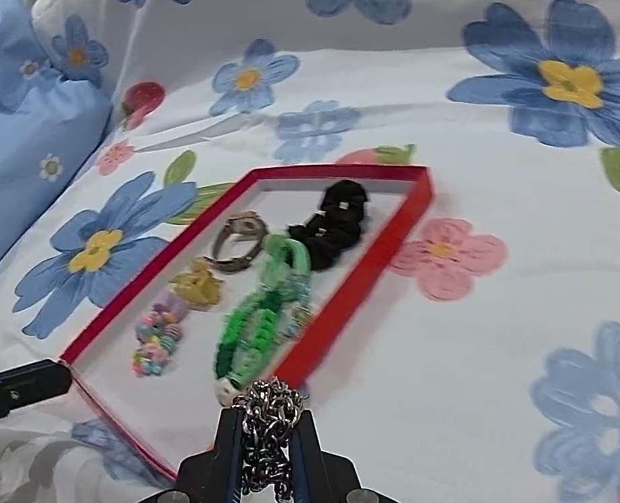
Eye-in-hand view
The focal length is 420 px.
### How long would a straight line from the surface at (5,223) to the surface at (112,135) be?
26.2 cm

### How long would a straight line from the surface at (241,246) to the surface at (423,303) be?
19.1 cm

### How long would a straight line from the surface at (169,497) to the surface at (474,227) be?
27.3 cm

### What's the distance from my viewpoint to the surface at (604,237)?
23.6 cm

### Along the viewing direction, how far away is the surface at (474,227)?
28.8 cm

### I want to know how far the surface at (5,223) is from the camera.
56.1 cm

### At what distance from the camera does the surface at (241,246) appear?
38.3 cm

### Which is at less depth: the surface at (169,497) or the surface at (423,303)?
The surface at (169,497)

